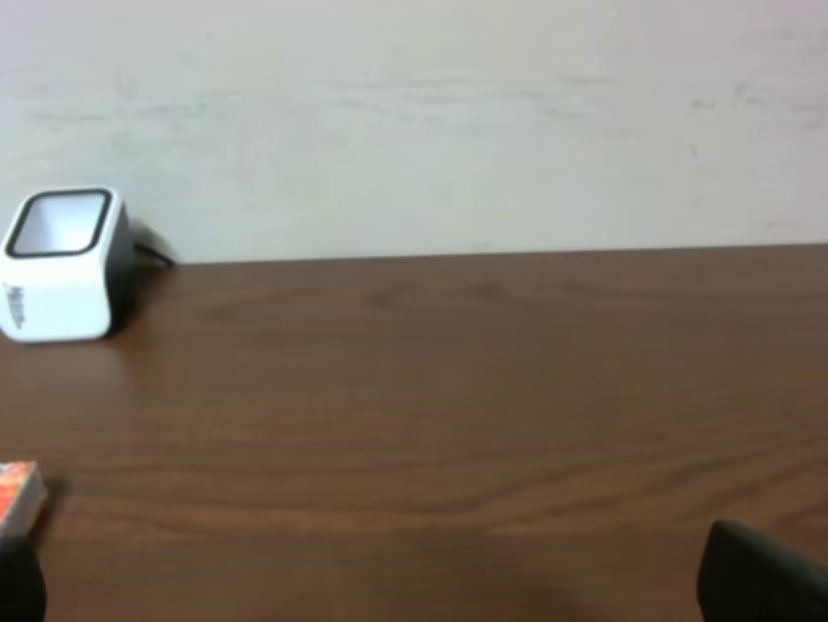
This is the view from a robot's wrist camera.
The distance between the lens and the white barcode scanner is 473 mm.
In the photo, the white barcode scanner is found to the left of the gripper.
